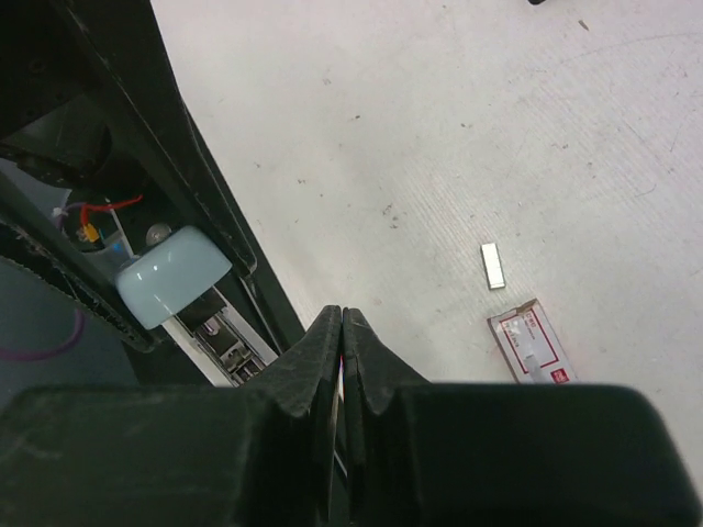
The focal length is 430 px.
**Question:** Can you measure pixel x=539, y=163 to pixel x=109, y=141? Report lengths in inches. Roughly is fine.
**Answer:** 15 inches

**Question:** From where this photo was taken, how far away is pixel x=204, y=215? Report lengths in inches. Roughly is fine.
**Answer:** 4 inches

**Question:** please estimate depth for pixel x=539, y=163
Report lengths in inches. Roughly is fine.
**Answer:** 14 inches

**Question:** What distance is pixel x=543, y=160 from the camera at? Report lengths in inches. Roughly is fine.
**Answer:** 14 inches

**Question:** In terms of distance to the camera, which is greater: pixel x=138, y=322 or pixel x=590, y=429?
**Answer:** Pixel x=138, y=322

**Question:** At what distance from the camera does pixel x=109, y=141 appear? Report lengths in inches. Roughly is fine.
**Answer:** 15 inches

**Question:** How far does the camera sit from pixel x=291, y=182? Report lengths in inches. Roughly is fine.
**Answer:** 16 inches

